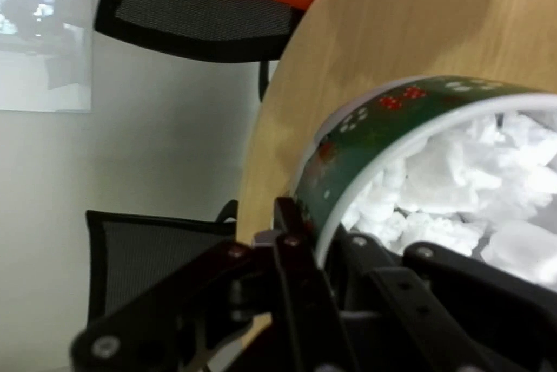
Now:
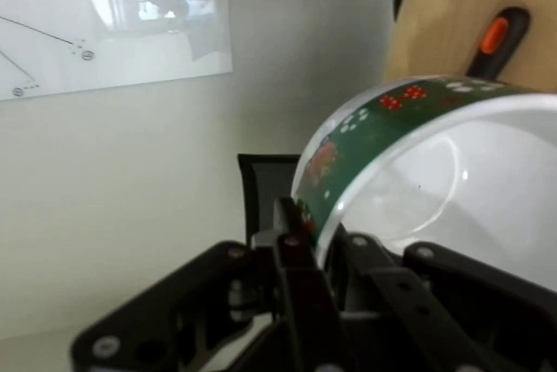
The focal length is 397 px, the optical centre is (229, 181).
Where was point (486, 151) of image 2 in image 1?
hidden
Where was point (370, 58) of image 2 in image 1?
[235, 120]
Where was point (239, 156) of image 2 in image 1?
[88, 214]
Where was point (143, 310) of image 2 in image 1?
on the gripper
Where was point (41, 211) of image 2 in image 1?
out of view
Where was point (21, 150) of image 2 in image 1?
out of view
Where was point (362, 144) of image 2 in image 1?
moved
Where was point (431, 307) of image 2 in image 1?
on the gripper
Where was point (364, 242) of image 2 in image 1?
on the gripper
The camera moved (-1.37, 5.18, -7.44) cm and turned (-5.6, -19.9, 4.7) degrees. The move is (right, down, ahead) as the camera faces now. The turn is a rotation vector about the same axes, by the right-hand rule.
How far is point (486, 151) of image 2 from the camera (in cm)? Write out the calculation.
Same point in image 1: hidden, so can't triangulate
Estimated depth ≈ 18.1 cm
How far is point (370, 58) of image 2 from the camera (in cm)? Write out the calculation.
Same point in image 1: (235, 120)
Lens distortion: small
With the camera's turn undone = (235, 120) rotated by (5.6, 19.9, -4.7) degrees = (374, 67)
Disparity in y = 67 - 58 = 9 px, too small to triangulate
Estimated depth ≈ 133.4 cm
